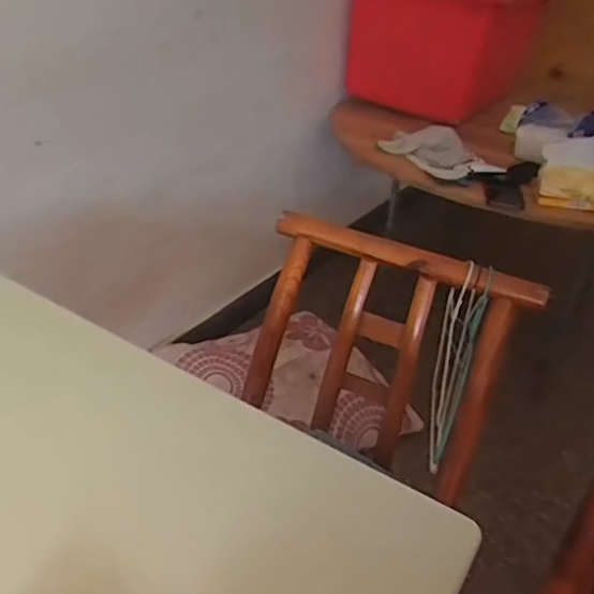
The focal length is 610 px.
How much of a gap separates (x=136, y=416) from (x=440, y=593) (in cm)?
31.7

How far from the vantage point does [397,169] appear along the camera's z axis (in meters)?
1.423

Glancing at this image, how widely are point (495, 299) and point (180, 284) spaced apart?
86.8 centimetres

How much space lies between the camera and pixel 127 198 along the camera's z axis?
4.407ft

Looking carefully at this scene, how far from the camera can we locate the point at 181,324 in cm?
156.3

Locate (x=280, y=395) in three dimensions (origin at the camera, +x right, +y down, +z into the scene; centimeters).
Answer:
(-4.0, 23.3, 144.7)

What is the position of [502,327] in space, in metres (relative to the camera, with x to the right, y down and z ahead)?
(0.288, 0.043, 0.853)

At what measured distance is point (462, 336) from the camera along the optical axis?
0.915 metres

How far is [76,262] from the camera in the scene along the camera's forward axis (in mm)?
1288

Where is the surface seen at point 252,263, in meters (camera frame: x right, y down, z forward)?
(-0.123, -0.093, 1.678)

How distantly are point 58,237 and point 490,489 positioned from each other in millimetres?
1098

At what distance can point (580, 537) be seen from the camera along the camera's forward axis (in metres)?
0.825

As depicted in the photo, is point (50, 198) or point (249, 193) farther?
point (249, 193)

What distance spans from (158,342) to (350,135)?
699mm

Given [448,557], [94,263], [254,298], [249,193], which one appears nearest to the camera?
[448,557]

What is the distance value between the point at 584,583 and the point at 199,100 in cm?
118.1

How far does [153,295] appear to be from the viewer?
1466 millimetres

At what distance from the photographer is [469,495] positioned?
1402mm

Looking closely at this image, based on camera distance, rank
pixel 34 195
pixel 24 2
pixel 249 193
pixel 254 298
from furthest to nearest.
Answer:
pixel 254 298
pixel 249 193
pixel 34 195
pixel 24 2

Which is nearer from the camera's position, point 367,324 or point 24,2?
point 367,324

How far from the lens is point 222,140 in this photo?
58.04 inches

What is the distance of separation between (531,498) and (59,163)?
1.264 meters

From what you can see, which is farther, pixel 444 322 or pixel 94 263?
pixel 94 263
